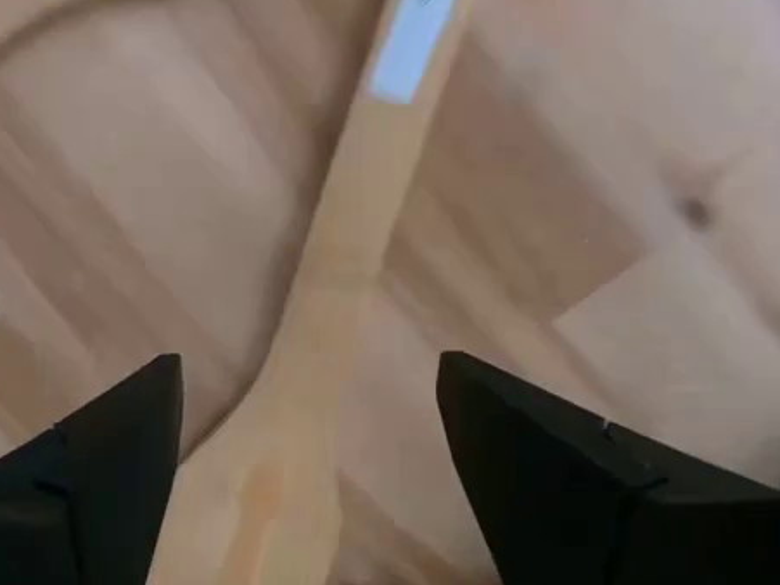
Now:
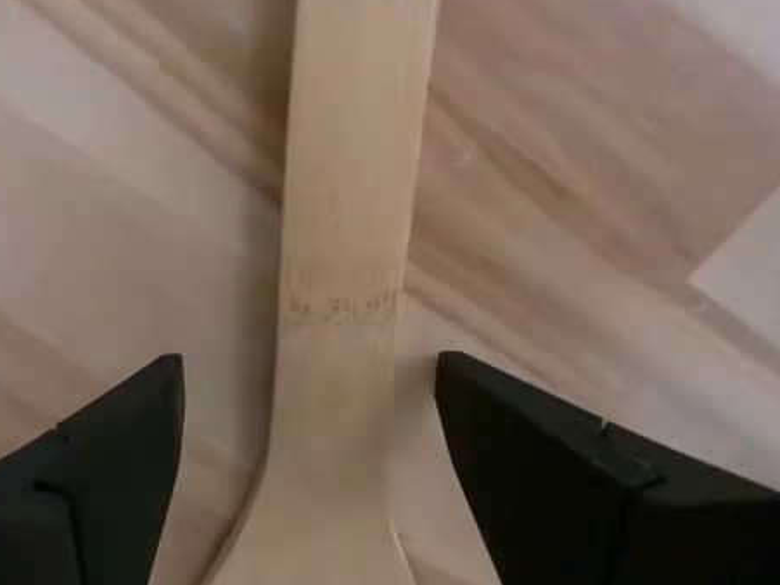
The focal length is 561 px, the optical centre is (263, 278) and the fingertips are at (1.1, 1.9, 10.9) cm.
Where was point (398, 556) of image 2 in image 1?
[330, 470]
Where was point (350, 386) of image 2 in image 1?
[333, 335]
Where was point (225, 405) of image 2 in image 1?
[243, 323]
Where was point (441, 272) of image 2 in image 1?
[403, 278]
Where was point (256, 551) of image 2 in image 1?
[236, 429]
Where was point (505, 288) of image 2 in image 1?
[440, 298]
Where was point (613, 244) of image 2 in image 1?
[510, 287]
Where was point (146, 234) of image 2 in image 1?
[225, 205]
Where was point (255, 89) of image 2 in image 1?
[316, 135]
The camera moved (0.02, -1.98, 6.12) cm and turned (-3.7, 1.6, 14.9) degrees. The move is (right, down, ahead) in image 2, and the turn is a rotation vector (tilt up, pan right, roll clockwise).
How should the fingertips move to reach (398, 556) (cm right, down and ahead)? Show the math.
In image 1: (330, 470)
Lens distortion: small
Without the rotation = (330, 470) rotated by (3.7, -1.6, -14.9) degrees = (355, 409)
Disparity in y = 409 - 556 = -147 px
Pixels from centre = 409 - 278 = 131 px
Depth = (focal length * move down - pixels from centre * move ahead) / disparity = (561 * (-1.98) - 131 * 6.12) / (-147) = (-1110.78 - 801.72) / (-147) = -1912.5 / (-147) = 13.0 cm
Right of the camera = (x - centre x) * depth / focal length = (398 - 263) * 13.0 / 561 = 3.1 cm
Down from the camera = (y - centre y) * depth / focal length = (556 - 278) * 13.0 / 561 = 6.4 cm
From the fingertips = (right, down, depth) - fingertips = (3.1, 6.4, 13.0) - (1.1, 1.9, 10.9) = (2.0, 4.5, 2.1) cm
Is that point where the fingertips would close? no
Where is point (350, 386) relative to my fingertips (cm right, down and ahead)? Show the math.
In image 1: (333, 335)
Lens distortion: small
Without the rotation = (333, 335) rotated by (3.7, -1.6, -14.9) degrees = (325, 281)
Disparity in y = 281 - 386 = -105 px
Pixels from centre = 281 - 278 = 3 px
Depth = (focal length * move down - pixels from centre * move ahead) / disparity = (561 * (-1.98) - 3 * 6.12) / (-105) = (-1110.78 - 18.36) / (-105) = -1129.14 / (-105) = 10.8 cm
Right of the camera = (x - centre x) * depth / focal length = (350 - 263) * 10.8 / 561 = 1.7 cm
Down from the camera = (y - centre y) * depth / focal length = (386 - 278) * 10.8 / 561 = 2.1 cm
From the fingertips = (right, down, depth) - fingertips = (1.7, 2.1, 10.8) - (1.1, 1.9, 10.9) = (0.6, 0.2, -0.1) cm
Is that point where the fingertips would close? yes
